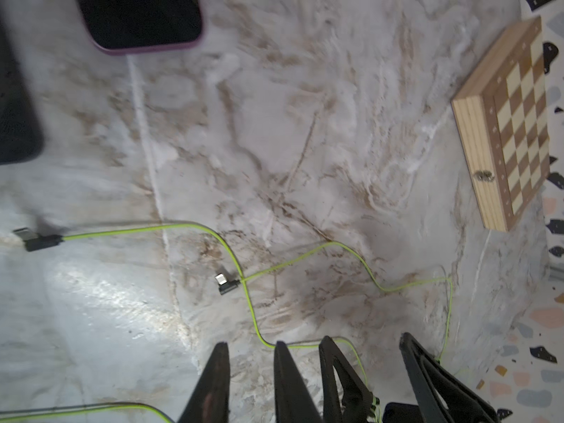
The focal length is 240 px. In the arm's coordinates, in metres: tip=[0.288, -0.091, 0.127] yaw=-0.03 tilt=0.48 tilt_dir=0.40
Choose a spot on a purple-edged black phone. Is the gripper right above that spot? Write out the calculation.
Purple-edged black phone: at (129, 25)
Spot straight below the gripper: (192, 248)
Error right in the image ≈ -0.028 m
Error up in the image ≈ 0.142 m
Image right, in the arm's axes = (cos(yaw), sin(yaw)) = (cos(-0.03), sin(-0.03)) = (1.000, -0.030)
Image up, in the arm's axes = (-sin(yaw), cos(yaw)) = (0.030, 1.000)
Move = error right · image right + error up · image up = -0.028 · (1.000, -0.030) + 0.142 · (0.030, 1.000) = (-0.024, 0.143) m
New position = tip + move = (0.288, -0.091) + (-0.024, 0.143) = (0.264, 0.052) m
Distance to move = √((-0.024)² + 0.143²) = 0.145 m
Lined up (within 0.02 m)? 0.145 ≥ 0.02, so no
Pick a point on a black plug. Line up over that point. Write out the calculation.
Black plug: at (35, 241)
Spot straight below the gripper: (192, 248)
Error right in the image ≈ -0.097 m
Error up in the image ≈ 0.023 m
Image right, in the arm's axes = (cos(yaw), sin(yaw)) = (cos(-0.03), sin(-0.03)) = (1.000, -0.030)
Image up, in the arm's axes = (-sin(yaw), cos(yaw)) = (0.030, 1.000)
Move = error right · image right + error up · image up = -0.097 · (1.000, -0.030) + 0.023 · (0.030, 1.000) = (-0.096, 0.026) m
New position = tip + move = (0.288, -0.091) + (-0.096, 0.026) = (0.192, -0.065) m
Distance to move = √((-0.096)² + 0.026²) = 0.099 m
Already lined up (within 0.02 m)? 0.099 ≥ 0.02, so no
